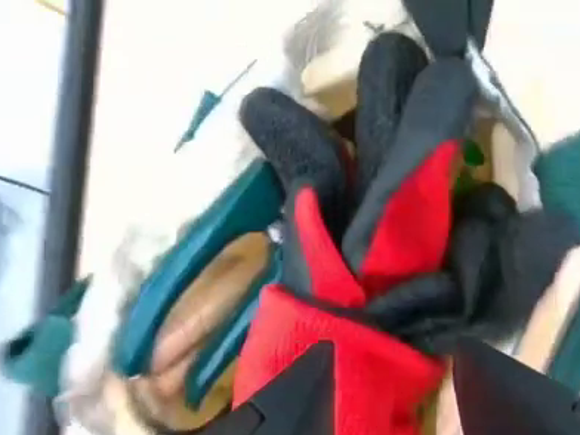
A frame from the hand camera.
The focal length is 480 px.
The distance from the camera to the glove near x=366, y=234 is 5 in.
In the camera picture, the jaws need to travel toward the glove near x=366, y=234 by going up.
